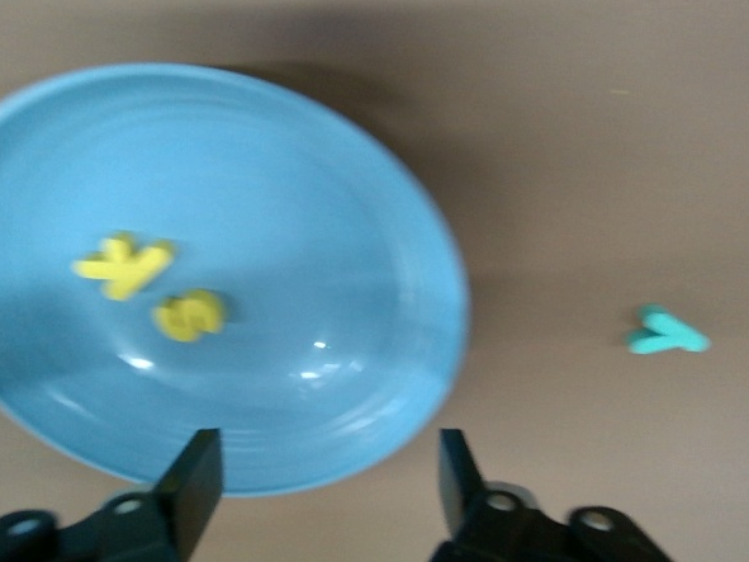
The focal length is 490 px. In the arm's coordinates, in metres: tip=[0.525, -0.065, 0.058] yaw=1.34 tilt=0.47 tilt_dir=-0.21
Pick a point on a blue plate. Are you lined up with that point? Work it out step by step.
Blue plate: pixel (290, 216)
Going straight down, the gripper lands at: (335, 336)
Gap right in the picture ≈ -0.014 m
Gap up in the picture ≈ 0.056 m
Picture right, in the arm's axes = (cos(yaw), sin(yaw)) = (cos(1.34), sin(1.34)) = (0.229, 0.973)
Picture up, in the arm's axes = (-sin(yaw), cos(yaw)) = (-0.973, 0.229)
Move = gap right · picture right + gap up · picture up = -0.014 · (0.229, 0.973) + 0.056 · (-0.973, 0.229) = (-0.058, -0.001) m
Target = tip + move = (0.525, -0.065) + (-0.058, -0.001) = (0.467, -0.066) m
Length of the move = √((-0.058)² + (-0.001)²) = 0.058 m
Lined up (within 0.02 m)? 0.058 ≥ 0.02, so no
